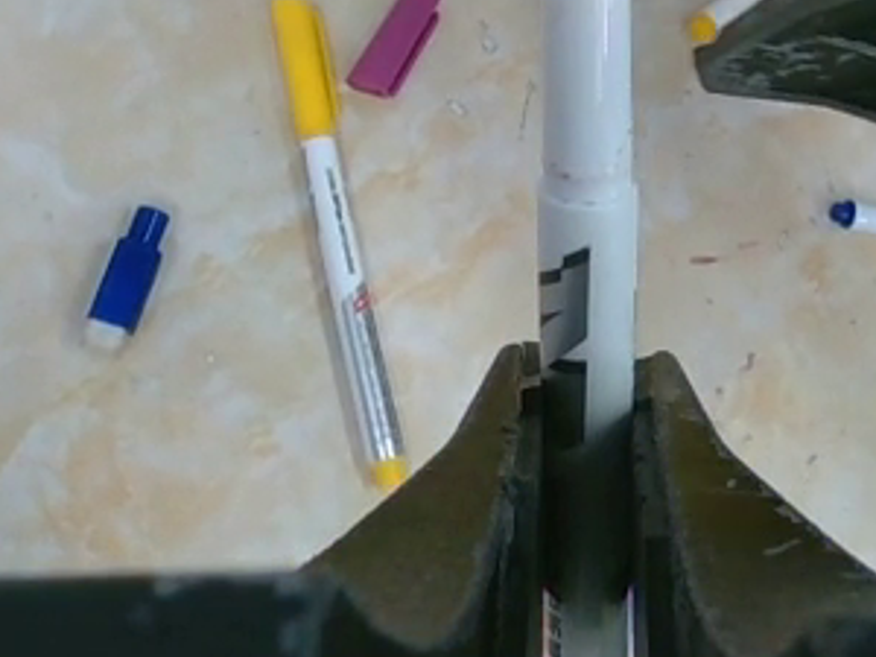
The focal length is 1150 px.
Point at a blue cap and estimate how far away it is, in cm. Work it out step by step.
Pixel: (129, 270)
Opposite edges: (110, 324), (156, 207)
Size in the image = √((156 − 110)² + (324 − 207)²) = 126 px
Physical size ≈ 3.3 cm
Depth = focal length × physical size / size in the image = 1150 × 3.3 / 126 = 30.1 cm
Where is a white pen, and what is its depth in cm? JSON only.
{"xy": [585, 202], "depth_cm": 10.6}
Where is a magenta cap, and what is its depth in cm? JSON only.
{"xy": [389, 56], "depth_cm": 33.4}
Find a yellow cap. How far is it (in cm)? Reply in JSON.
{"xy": [299, 21], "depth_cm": 32.5}
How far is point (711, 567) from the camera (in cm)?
8.1
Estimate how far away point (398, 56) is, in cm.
33.5
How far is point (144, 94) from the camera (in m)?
0.32
